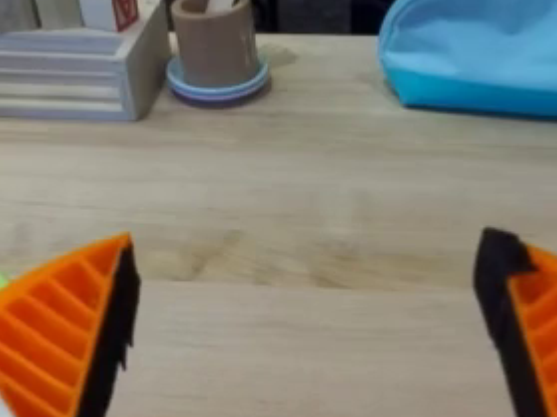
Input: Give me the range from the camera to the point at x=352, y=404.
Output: 339 mm.
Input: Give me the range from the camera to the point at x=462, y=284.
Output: 398 mm.
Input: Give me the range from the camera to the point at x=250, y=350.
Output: 367 mm.
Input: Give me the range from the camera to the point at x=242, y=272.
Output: 411 mm.
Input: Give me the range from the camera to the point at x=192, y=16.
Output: 521 mm.
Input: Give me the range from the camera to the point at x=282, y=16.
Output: 2772 mm.
